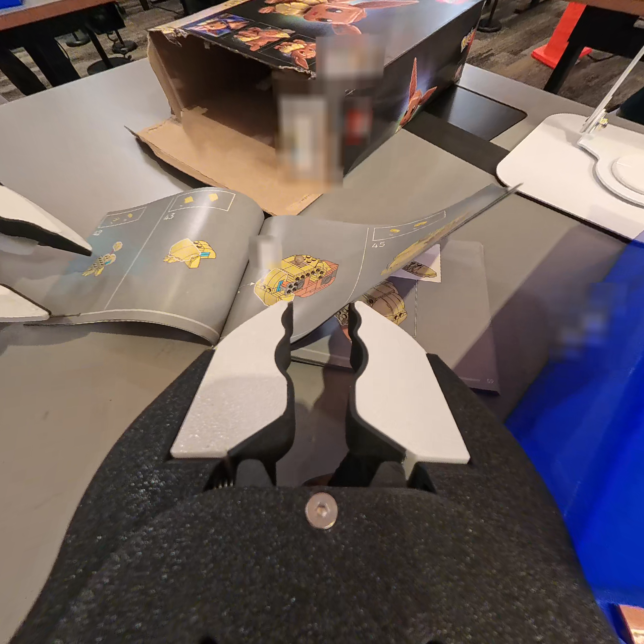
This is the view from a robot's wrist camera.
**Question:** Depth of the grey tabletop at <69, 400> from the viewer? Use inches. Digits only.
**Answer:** 7

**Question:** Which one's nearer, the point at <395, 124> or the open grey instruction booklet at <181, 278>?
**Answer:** open grey instruction booklet at <181, 278>

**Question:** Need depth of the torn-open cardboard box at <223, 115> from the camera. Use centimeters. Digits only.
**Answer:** 35

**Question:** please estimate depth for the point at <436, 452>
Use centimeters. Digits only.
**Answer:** 6

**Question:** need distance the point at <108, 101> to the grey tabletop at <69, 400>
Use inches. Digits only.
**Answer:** 17

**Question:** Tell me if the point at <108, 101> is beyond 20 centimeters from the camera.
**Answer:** yes

